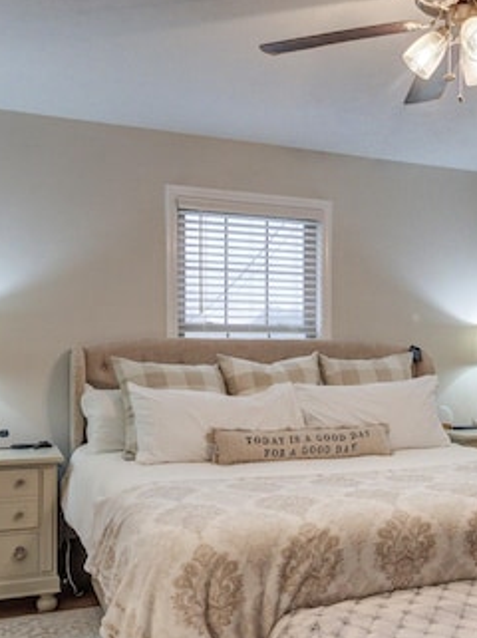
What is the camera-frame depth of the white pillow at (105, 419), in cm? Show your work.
Edge pixels: (101, 389), (103, 452)
Physical span across the line of sight ≈ 31.7 cm
Apparent span = √((103 - 101)² + (452 - 389)²) = 63 px
Focal length ≈ 730 px
Depth = focal length · physical span / apparent span = 730 · 31.7 / 63 = 367.3 cm
